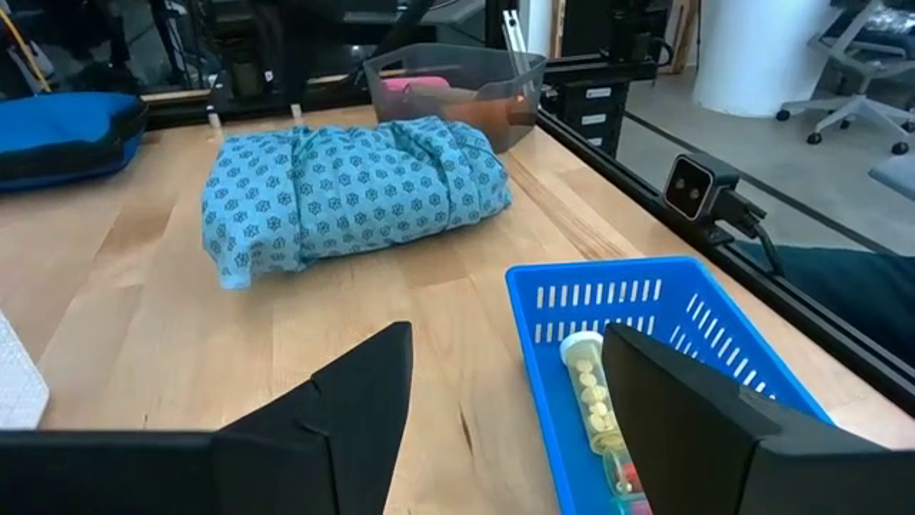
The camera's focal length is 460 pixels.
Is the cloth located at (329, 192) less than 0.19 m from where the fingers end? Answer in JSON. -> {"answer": false}
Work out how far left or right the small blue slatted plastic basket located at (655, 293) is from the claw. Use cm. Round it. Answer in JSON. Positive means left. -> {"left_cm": -11}
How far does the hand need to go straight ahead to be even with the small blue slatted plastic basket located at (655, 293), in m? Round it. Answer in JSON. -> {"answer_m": 0.17}
